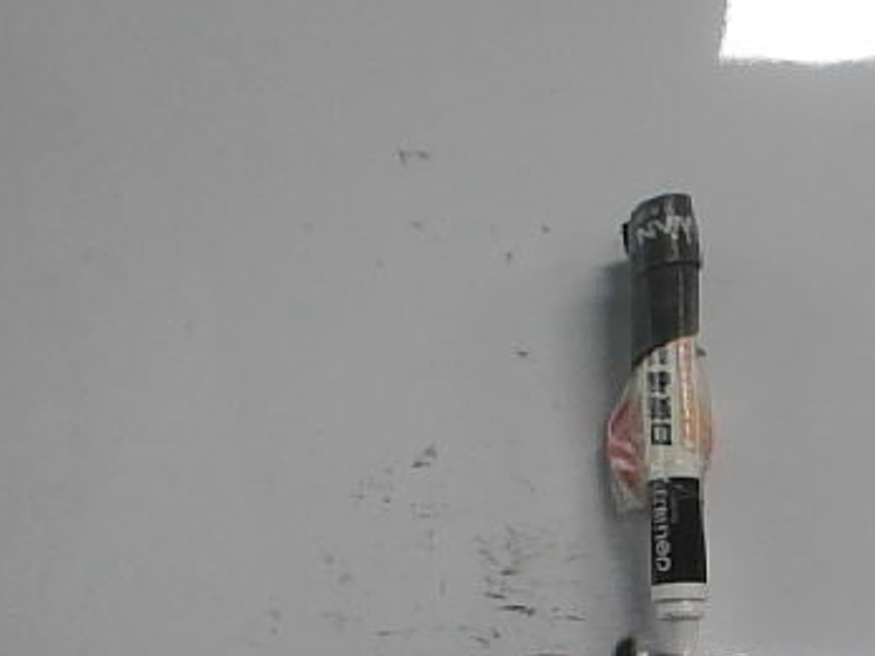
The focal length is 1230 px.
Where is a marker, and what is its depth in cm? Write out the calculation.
Position in the image: (665, 408)
Edge pixels: (612, 427), (710, 427)
Size in pixels = 710 − 612 = 98 px
True size ≈ 2.8 cm
Depth = focal length × true size / size in pixels = 1230 × 2.8 / 98 = 35.1 cm
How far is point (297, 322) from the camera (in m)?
0.353
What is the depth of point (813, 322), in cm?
36.0
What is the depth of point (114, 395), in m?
0.346
